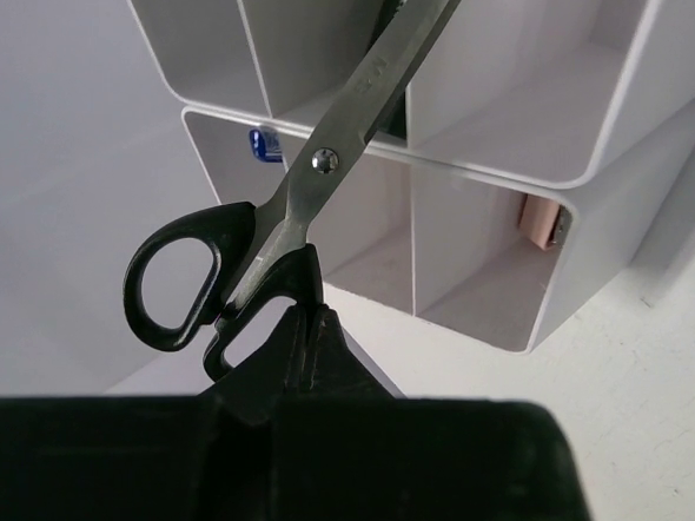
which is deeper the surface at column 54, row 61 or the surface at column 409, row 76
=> The surface at column 54, row 61
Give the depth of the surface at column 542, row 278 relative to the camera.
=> 22.5 cm
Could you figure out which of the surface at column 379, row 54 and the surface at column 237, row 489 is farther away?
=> The surface at column 379, row 54
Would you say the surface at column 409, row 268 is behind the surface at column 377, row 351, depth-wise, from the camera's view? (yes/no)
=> No
